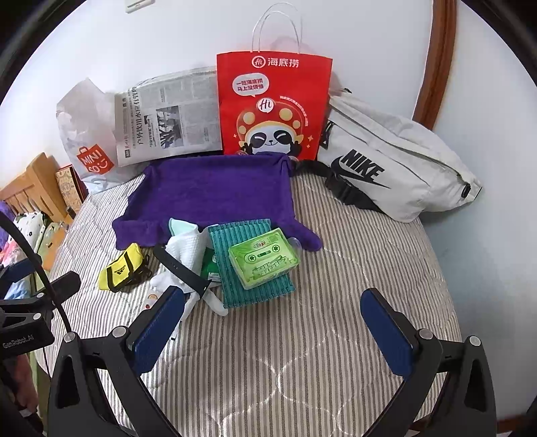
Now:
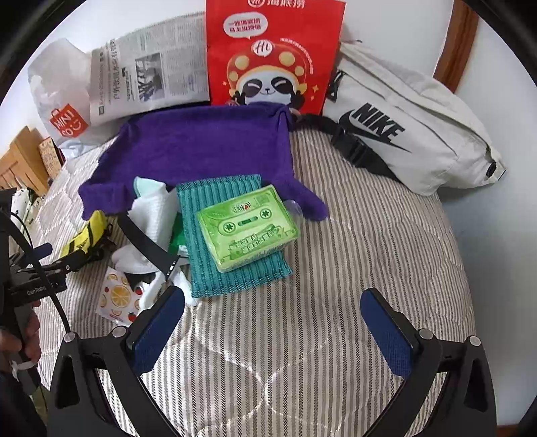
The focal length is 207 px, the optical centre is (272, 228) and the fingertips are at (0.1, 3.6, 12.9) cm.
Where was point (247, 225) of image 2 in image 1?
[264, 256]
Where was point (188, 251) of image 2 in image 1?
[220, 275]
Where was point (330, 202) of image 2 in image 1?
[324, 236]
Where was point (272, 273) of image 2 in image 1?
[281, 289]
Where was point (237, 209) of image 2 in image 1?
[256, 246]
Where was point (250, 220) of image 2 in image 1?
[266, 253]
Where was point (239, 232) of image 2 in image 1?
[259, 261]
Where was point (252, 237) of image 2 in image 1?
[267, 264]
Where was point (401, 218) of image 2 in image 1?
[384, 244]
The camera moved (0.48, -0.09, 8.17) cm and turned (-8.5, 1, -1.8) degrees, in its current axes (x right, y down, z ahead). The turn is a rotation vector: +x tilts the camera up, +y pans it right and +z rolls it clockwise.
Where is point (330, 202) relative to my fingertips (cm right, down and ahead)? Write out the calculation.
In image 1: (324, 236)
Lens distortion: small
Without the rotation = (324, 236) rotated by (8.5, -1, 1.8) degrees = (321, 207)
Disparity in x = 321 - 330 = -9 px, too small to triangulate
Estimated depth: about 28.2 cm
Right of the camera: about 8.1 cm
Down from the camera: about -3.6 cm
From the fingertips = (right, down, depth) - fingertips = (8.1, -3.6, 28.2) - (0.1, 3.6, 12.9) = (8.0, -7.2, 15.3) cm
Is that point where the fingertips would close? no
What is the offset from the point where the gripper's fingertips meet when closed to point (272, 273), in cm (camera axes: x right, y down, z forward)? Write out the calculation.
In image 1: (281, 289)
Lens distortion: too large to triangulate
Estimated depth: about 18.7 cm
Right of the camera = (x - centre x) * depth / focal length = (272 - 272) * 18.7 / 207 = 0.0 cm
Down from the camera = (y - centre y) * depth / focal length = (273 - 228) * 18.7 / 207 = 4.1 cm
From the fingertips = (right, down, depth) - fingertips = (0.0, 4.1, 18.7) - (0.1, 3.6, 12.9) = (-0.1, 0.5, 5.8) cm
Is that point where the fingertips would close? no
